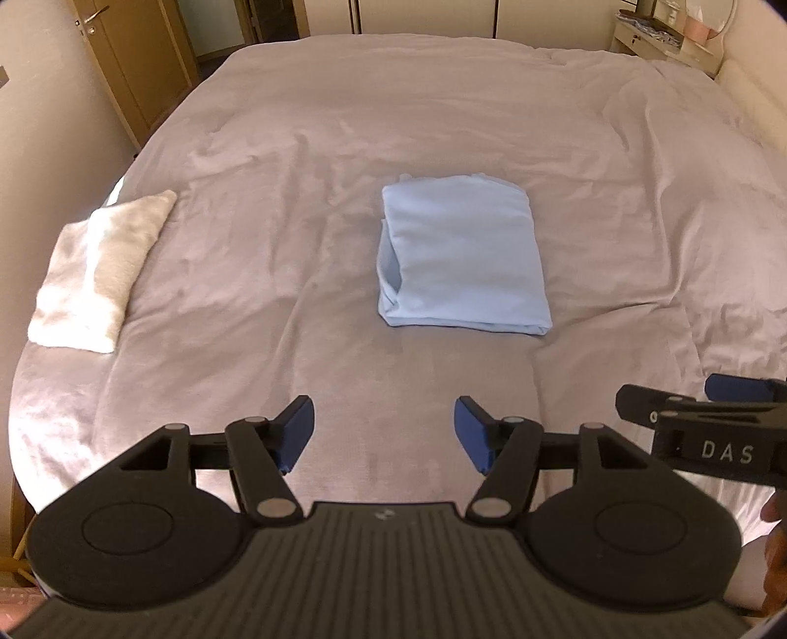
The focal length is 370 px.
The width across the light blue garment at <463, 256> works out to 23.7 cm.
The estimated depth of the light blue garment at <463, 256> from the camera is 50.5 cm.
